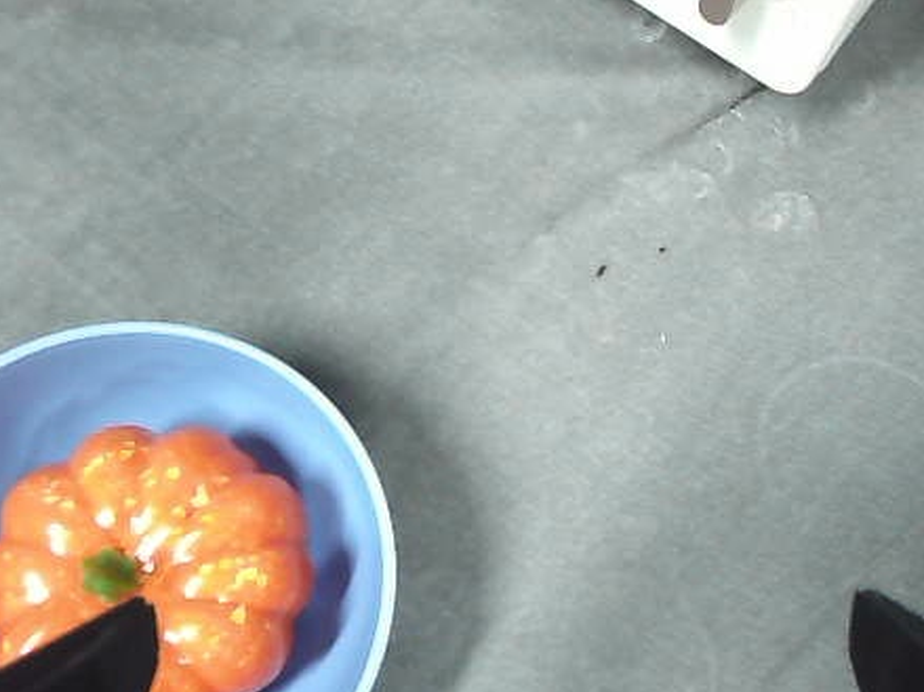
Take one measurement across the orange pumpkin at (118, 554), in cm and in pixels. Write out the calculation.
True span ~ 7.9 cm
Edge pixels: (5, 499), (290, 638)
Span in pixels = sqrt((290 - 5)**2 + (638 - 499)**2) = 317 px
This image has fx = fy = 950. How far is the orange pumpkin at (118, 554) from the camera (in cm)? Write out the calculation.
Depth = focal length * true span / span in pixels = 950 * 7.9 / 317 = 23.7 cm
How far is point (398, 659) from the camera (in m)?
0.284
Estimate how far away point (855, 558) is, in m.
0.299
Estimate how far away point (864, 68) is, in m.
0.347
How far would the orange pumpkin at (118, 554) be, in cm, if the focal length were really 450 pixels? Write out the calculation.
Depth = focal length * true span / span in pixels = 450 * 7.9 / 317 = 11.2 cm
